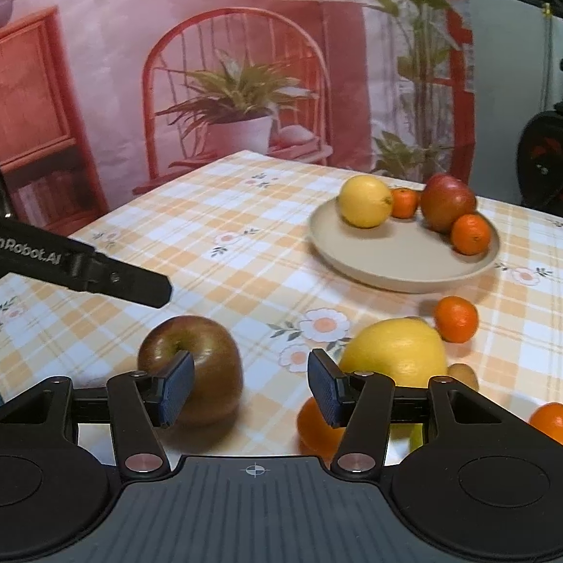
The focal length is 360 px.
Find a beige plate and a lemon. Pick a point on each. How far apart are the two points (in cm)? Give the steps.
Beige plate: pixel (397, 256), depth ≈ 32.8 cm
Lemon: pixel (365, 199), depth ≈ 35.0 cm
Gap in the image plane ≈ 6.4 cm
Depth gap = 35.0 − 32.8 = 2.2 cm
Total distance = √(gap in the image plane² + depth gap²) = √(6.4² + 2.2²) = 6.8 cm
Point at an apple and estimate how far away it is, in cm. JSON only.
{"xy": [214, 398], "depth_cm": 17.7}
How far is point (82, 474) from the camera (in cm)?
5.0
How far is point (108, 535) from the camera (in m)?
0.039
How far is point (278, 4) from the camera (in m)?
0.602
